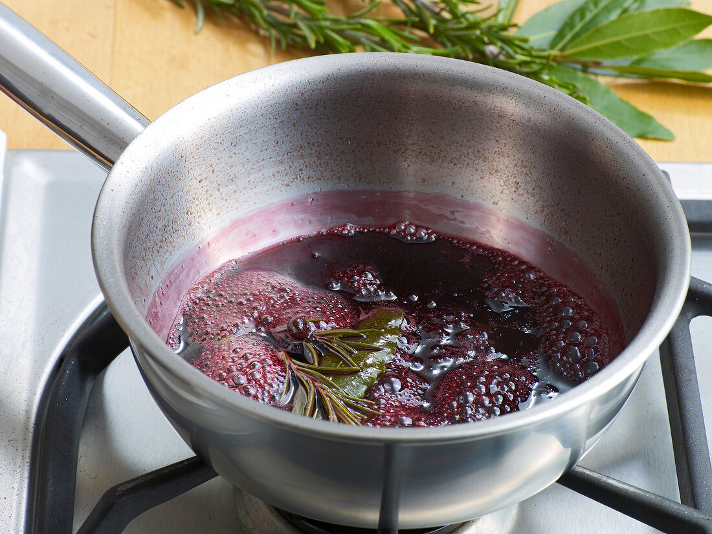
The range from the camera to the rosemary sprig in pan at (320, 374) is 12.6 in.
The estimated depth of the green herb leaf at (614, 105) from the camera is 18.9 in.
